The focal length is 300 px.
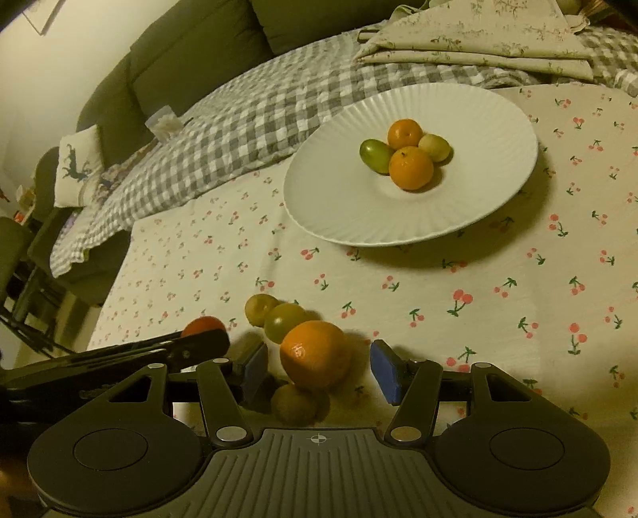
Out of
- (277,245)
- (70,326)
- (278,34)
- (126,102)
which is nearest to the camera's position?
(277,245)

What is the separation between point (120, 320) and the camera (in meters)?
0.36

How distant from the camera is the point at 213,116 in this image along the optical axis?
0.44 metres

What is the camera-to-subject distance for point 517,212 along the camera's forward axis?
0.17 metres

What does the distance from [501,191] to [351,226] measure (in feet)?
0.34

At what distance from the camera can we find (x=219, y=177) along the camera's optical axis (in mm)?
400

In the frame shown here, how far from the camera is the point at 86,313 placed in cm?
134.3

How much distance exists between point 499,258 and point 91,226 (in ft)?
3.20

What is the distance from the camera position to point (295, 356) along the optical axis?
0.512 feet

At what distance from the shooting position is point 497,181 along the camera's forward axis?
0.16m

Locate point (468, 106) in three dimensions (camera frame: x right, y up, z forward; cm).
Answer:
(13.4, 15.4, 21.3)

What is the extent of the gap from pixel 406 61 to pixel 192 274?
36.0 cm

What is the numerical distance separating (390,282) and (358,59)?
11.62 inches

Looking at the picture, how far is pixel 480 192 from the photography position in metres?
0.17

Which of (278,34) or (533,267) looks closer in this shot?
(533,267)

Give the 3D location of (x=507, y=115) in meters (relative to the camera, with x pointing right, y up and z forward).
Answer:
(0.150, 0.129, 0.179)

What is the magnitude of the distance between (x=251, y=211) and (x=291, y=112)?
142 millimetres

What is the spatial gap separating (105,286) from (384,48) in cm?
112.4

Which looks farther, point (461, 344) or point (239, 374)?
point (461, 344)

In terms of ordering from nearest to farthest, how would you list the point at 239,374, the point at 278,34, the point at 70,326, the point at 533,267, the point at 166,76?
the point at 239,374 → the point at 533,267 → the point at 278,34 → the point at 166,76 → the point at 70,326

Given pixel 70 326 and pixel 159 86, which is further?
pixel 70 326

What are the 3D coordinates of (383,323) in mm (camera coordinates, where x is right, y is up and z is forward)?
(40, -30, 183)

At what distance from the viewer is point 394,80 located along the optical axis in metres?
0.28
